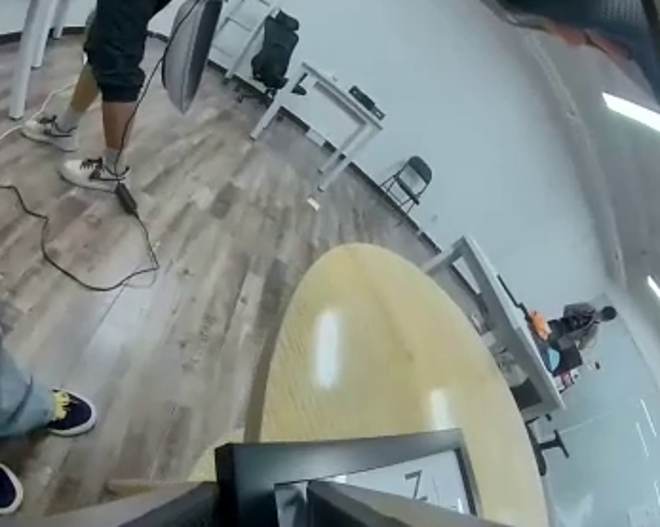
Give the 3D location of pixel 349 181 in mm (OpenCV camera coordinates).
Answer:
(252, -1037, 3794)

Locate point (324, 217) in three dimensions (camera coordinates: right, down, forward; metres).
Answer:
(-0.043, -0.373, 2.425)

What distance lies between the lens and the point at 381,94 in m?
3.809

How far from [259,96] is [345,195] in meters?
1.759

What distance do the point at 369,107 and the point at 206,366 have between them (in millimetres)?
2446

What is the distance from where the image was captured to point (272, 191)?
2.081 meters

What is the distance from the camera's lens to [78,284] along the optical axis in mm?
708

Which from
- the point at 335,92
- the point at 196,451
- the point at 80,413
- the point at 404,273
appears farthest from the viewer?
the point at 335,92

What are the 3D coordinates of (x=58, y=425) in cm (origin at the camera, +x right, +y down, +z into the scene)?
(-64.7, 35.6, 42.0)

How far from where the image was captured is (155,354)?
0.762 meters

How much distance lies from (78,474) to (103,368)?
1.015 feet

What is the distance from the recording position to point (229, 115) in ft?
8.355

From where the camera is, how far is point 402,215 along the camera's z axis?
4703mm

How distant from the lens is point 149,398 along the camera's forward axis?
0.662 m

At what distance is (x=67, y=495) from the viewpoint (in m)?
0.344

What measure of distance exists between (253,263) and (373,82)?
3449 millimetres

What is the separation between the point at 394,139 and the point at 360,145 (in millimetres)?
1788

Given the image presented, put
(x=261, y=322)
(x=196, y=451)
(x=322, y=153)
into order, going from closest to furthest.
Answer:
(x=196, y=451), (x=261, y=322), (x=322, y=153)

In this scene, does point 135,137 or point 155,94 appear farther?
point 155,94

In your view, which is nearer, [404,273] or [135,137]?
[404,273]

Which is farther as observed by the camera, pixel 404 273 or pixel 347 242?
pixel 347 242

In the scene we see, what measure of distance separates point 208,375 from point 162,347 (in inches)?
7.26

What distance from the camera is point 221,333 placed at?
100.5cm
